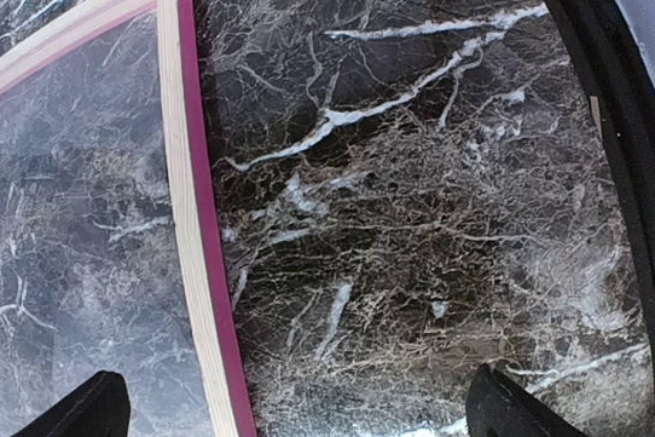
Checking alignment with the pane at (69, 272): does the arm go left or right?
The pane at (69, 272)? left.
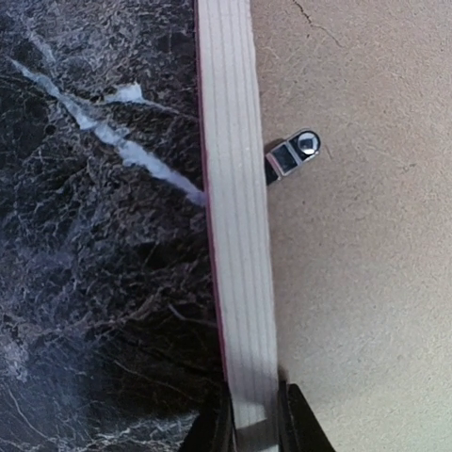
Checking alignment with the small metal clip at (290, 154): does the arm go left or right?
The small metal clip at (290, 154)? right.
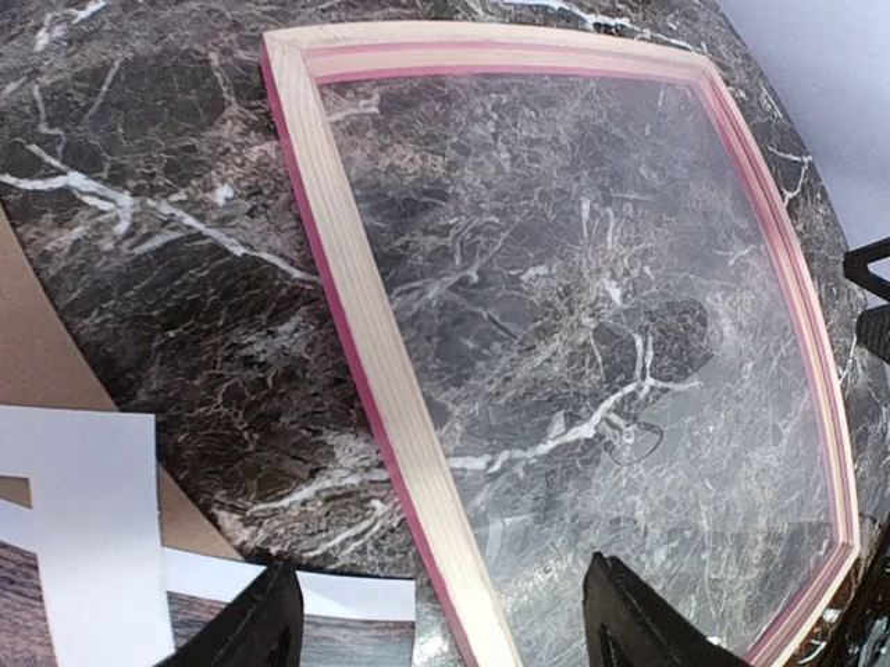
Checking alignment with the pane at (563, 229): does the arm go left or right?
The pane at (563, 229)? right.
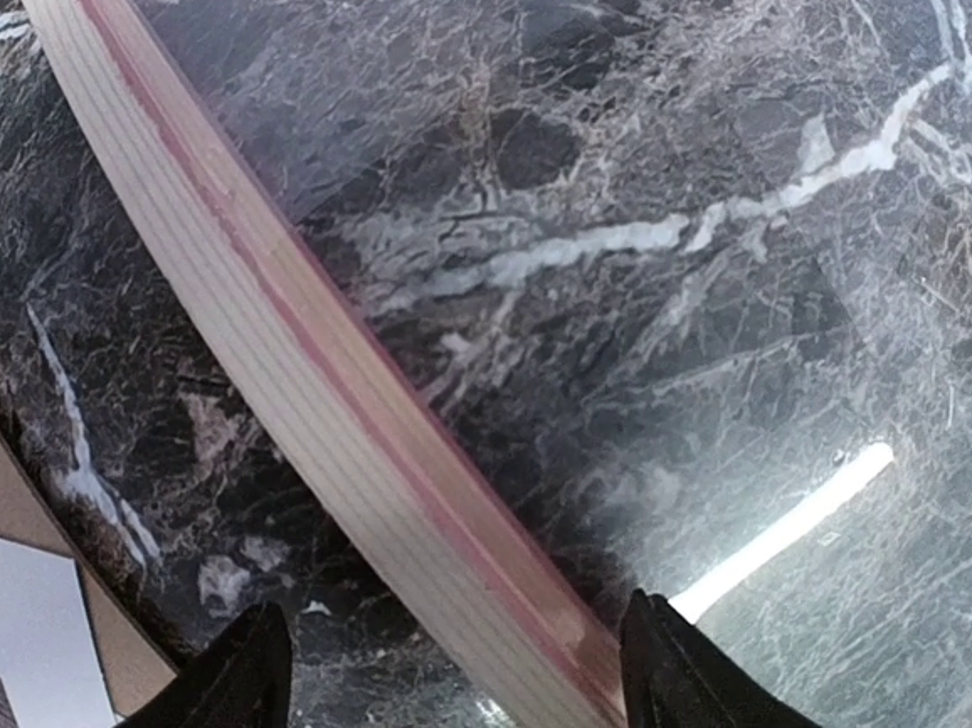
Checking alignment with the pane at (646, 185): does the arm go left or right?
The pane at (646, 185)? right.
